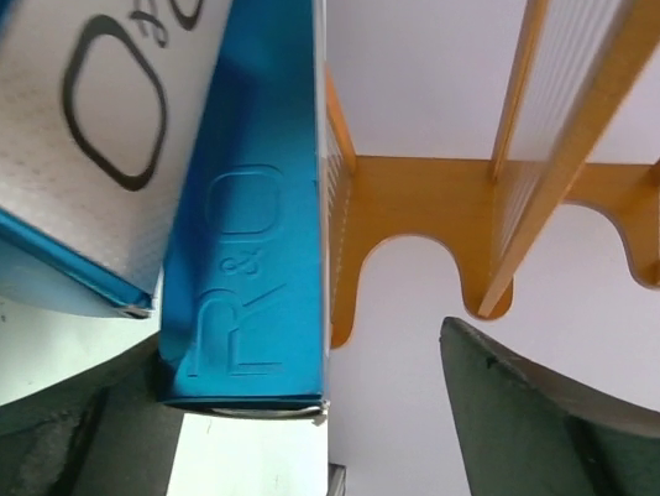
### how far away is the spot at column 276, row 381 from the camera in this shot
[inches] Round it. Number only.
4

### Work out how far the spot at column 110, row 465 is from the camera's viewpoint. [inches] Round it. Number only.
3

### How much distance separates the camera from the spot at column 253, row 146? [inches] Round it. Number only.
4

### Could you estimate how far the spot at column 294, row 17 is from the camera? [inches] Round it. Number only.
5

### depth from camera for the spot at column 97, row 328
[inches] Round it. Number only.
6

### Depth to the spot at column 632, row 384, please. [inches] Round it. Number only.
21

